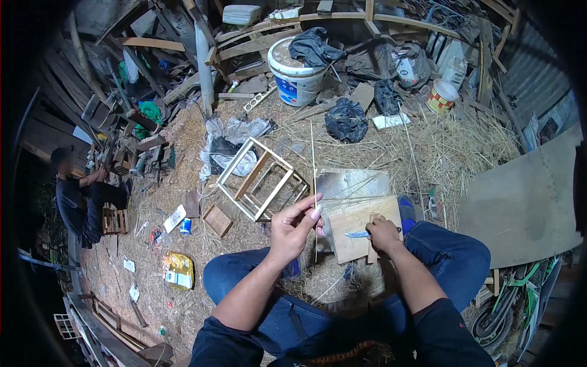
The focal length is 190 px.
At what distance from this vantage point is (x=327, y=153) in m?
0.95

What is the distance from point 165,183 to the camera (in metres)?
1.04

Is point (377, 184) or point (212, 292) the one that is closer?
point (212, 292)

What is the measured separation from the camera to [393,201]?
26.15 inches

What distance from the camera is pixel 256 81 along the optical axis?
3.575 ft

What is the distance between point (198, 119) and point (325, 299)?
4.238 ft

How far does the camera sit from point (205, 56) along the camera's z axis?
0.78 metres

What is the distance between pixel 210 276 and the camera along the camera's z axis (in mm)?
392

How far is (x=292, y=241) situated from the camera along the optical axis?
1.010 feet

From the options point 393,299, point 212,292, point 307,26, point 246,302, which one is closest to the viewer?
point 246,302

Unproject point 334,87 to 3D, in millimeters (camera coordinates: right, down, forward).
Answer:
(204, -604, 995)

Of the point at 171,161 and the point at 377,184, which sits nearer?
the point at 377,184

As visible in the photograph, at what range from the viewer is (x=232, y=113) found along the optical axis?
3.626 ft

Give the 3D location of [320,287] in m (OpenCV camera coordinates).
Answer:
(0.094, 0.465, 0.799)

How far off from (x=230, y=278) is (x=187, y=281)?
30.09 inches

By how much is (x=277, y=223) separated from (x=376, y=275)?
69.8 cm

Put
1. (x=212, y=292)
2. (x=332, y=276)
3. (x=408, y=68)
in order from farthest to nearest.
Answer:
(x=408, y=68) → (x=332, y=276) → (x=212, y=292)

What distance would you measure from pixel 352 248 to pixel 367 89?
93.9 centimetres

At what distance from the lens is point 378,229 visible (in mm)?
539

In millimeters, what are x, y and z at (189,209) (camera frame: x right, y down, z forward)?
(-655, 123, 964)

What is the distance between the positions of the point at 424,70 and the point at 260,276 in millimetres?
1452

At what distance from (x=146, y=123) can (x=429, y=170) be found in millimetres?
1676
